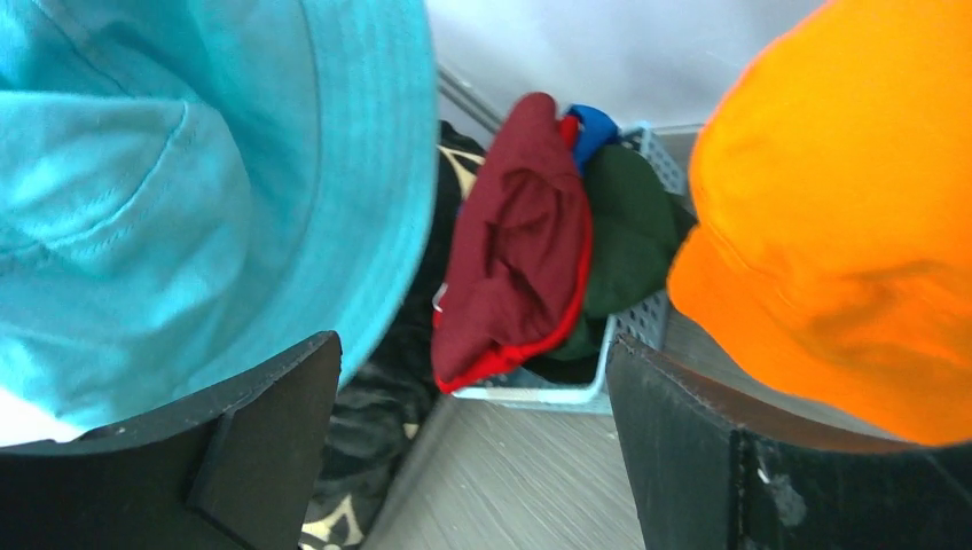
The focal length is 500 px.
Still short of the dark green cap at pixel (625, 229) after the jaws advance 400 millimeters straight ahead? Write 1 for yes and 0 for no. 0
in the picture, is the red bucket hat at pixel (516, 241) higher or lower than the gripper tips The red bucket hat at pixel (516, 241) is higher in the picture.
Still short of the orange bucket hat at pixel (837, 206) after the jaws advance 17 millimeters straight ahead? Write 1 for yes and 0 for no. 1
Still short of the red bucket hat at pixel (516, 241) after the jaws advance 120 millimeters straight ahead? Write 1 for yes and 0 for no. 1
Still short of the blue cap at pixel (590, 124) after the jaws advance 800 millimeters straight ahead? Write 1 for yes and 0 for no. 0
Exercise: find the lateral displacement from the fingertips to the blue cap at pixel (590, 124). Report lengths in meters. Looks like 0.110 meters to the right.
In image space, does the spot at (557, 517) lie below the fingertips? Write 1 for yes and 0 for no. 1.
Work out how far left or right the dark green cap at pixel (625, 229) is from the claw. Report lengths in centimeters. Just about 12.4 centimeters to the right.
